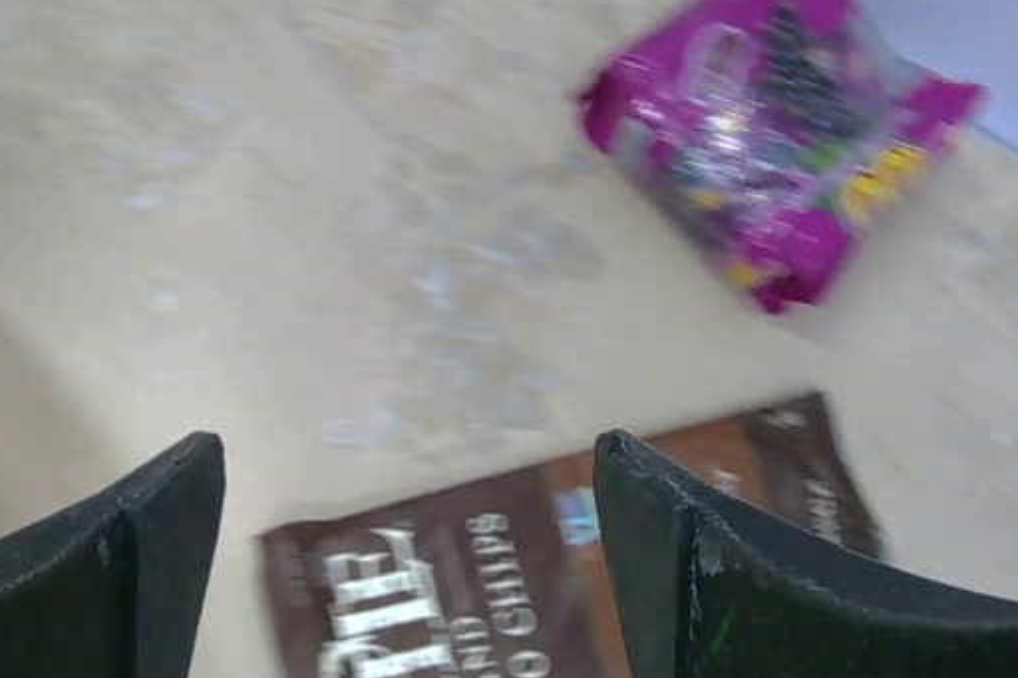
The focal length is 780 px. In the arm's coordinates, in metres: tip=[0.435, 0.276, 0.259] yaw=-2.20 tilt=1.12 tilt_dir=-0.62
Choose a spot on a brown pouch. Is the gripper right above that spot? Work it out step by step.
Brown pouch: at (448, 621)
Going straight down, the gripper lands at: (417, 505)
Error right in the image ≈ 0.013 m
Error up in the image ≈ -0.051 m
Image right, in the arm's axes = (cos(yaw), sin(yaw)) = (cos(-2.20), sin(-2.20)) = (-0.589, -0.808)
Image up, in the arm's axes = (-sin(yaw), cos(yaw)) = (0.808, -0.589)
Move = error right * image right + error up * image up = 0.013 * (-0.589, -0.808) + (-0.051) * (0.808, -0.589) = (-0.049, 0.020) m
Target = tip + move = (0.435, 0.276) + (-0.049, 0.020) = (0.386, 0.296) m
Length of the move = sqrt((-0.049)^2 + 0.020^2) = 0.053 m
Lined up (within 0.02 m)? 0.053 >= 0.02, so no
